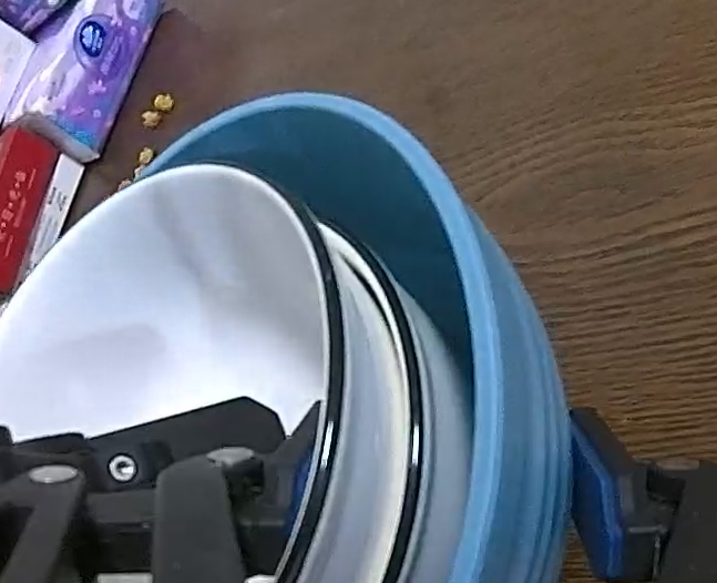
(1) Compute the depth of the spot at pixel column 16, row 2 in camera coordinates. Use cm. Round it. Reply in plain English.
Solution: The camera is separated from the spot at pixel column 16, row 2 by 50 cm.
